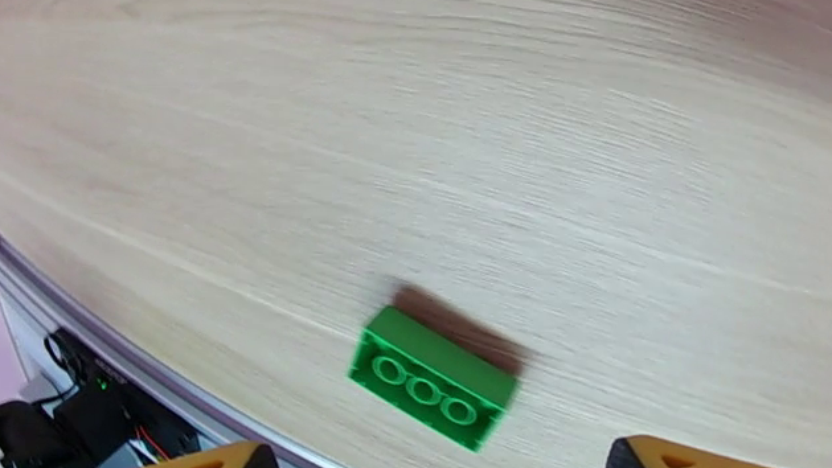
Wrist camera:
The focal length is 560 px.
> Can you tell how far the green brick at pixel (x=408, y=364) is from the camera (centimeters)?
21
> Can u tell how long the green brick at pixel (x=408, y=364) is
(Unit: centimeters)
6
